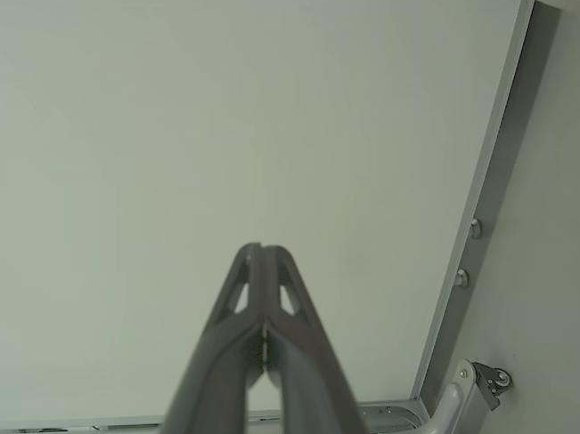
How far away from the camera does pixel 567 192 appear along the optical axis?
64.2 centimetres

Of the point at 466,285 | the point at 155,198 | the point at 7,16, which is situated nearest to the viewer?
the point at 7,16

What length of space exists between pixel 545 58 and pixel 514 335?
0.440 metres

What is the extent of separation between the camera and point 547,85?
0.677 meters

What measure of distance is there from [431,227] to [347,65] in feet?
1.024

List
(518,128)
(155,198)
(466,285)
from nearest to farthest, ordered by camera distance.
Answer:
(155,198), (518,128), (466,285)

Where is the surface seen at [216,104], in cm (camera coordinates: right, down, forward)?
(-10.2, -15.7, 60.6)

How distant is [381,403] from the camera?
94.3 cm

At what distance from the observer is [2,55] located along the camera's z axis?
0.522 meters

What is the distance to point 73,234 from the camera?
2.132ft

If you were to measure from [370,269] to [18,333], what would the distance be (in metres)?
0.623

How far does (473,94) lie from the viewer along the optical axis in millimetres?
657

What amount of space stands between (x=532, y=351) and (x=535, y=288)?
100mm

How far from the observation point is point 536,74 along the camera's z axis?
2.293 feet

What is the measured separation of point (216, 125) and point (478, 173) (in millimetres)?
421

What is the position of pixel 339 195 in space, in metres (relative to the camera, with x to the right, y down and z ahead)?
(0.076, -0.034, 0.700)

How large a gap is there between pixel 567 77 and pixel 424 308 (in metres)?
0.438

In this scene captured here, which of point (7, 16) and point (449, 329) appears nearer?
point (7, 16)

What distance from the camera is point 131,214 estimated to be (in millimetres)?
655

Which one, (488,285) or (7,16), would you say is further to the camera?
(488,285)

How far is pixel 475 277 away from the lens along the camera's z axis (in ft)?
2.834

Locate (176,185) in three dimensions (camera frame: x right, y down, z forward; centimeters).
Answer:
(-17.1, -4.7, 64.7)

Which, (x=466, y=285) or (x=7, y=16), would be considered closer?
(x=7, y=16)
